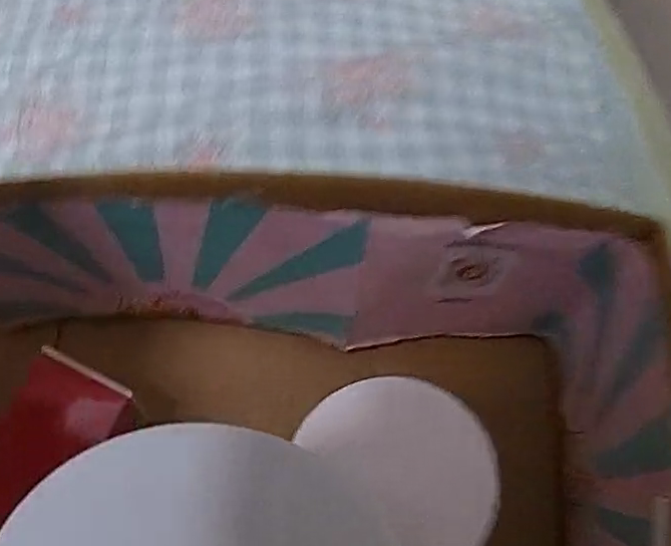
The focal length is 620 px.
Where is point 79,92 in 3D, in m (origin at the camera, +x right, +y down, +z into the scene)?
(-0.130, -0.104, 0.305)

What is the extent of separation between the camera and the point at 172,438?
0.086 metres

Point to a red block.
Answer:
(18,478)

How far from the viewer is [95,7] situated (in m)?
0.337

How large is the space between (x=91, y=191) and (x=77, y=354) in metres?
0.093

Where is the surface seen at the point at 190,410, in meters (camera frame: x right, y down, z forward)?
(-0.057, 0.053, 0.233)

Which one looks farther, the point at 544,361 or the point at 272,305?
the point at 544,361

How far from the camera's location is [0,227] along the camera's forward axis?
180mm

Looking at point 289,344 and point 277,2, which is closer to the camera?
point 289,344

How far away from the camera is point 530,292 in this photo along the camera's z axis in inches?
8.68

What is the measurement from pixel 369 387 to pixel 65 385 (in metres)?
0.104

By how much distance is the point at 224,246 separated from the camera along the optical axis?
0.644ft

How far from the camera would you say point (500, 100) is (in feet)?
1.054

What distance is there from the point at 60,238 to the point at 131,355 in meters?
0.068

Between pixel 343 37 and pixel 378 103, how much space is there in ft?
0.171

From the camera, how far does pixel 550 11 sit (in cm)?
36.5

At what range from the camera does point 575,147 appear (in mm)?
315

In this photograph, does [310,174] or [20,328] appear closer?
[310,174]
